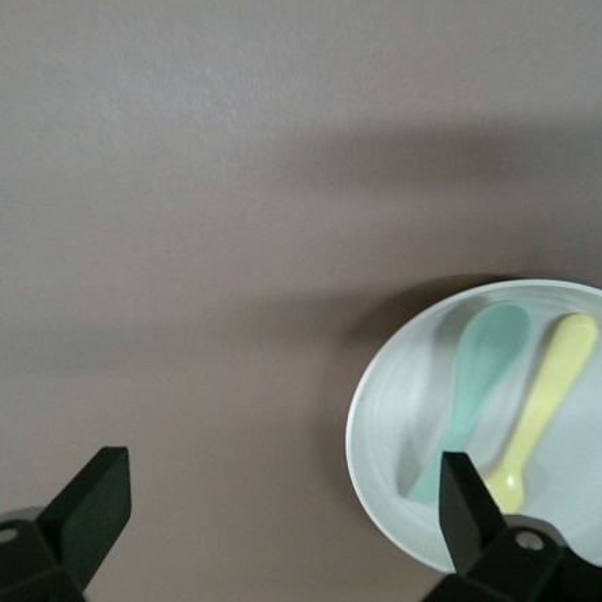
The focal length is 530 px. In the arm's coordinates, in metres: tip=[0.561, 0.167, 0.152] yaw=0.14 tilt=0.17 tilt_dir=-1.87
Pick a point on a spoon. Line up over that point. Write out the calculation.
Spoon: at (576, 333)
Where the gripper would land: (320, 324)
Gap right in the picture ≈ 0.145 m
Gap up in the picture ≈ -0.003 m
Picture right, in the arm's axes = (cos(yaw), sin(yaw)) = (cos(0.14), sin(0.14)) = (0.990, 0.140)
Picture up, in the arm's axes = (-sin(yaw), cos(yaw)) = (-0.140, 0.990)
Move = gap right × picture right + gap up × picture up = 0.145 × (0.990, 0.140) + (-0.003) × (-0.140, 0.990) = (0.144, 0.017) m
New position = tip + move = (0.561, 0.167) + (0.144, 0.017) = (0.705, 0.184) m
Length of the move = √(0.144² + 0.017²) = 0.145 m
Lined up to begin with (within 0.02 m)? 0.145 ≥ 0.02, so no
